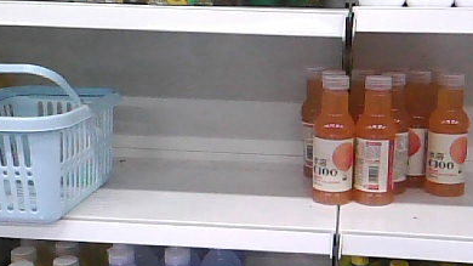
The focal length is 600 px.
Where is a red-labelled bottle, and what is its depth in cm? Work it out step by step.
Position in the image: (335, 128)
Opposite edges: (331, 203), (336, 75)
Apparent size = sqrt((336 - 331)**2 + (203 - 75)**2) = 128 px
Physical size ~ 19.4 cm
Depth = focal length * physical size / apparent size = 600 * 19.4 / 128 = 90.9 cm
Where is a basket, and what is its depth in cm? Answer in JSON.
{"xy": [24, 151], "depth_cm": 78.9}
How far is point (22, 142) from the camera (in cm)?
78.3
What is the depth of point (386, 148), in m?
0.897
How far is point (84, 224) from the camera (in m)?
0.846
